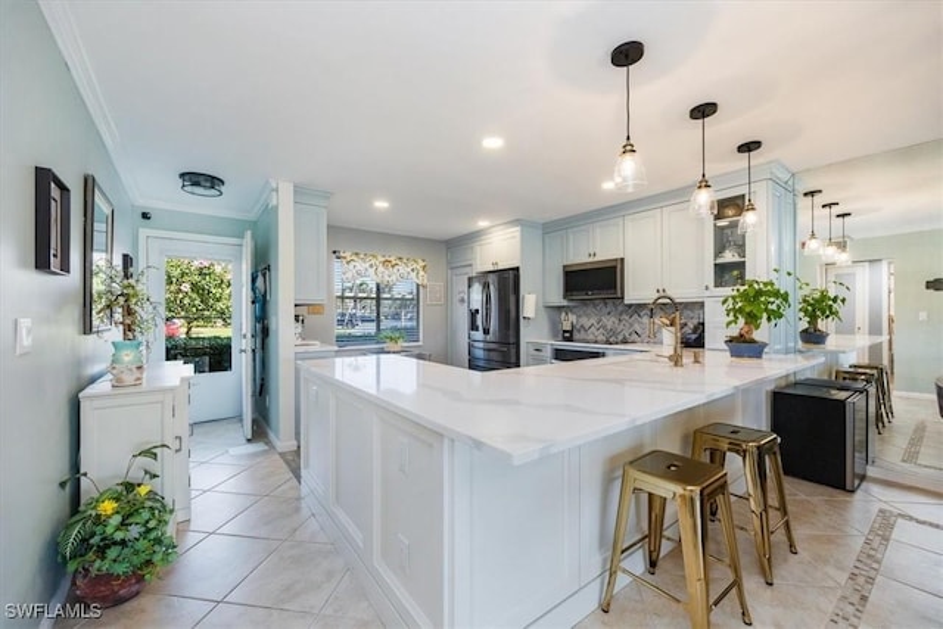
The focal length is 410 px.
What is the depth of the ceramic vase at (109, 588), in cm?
166.5
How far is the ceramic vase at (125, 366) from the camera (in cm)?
214.5
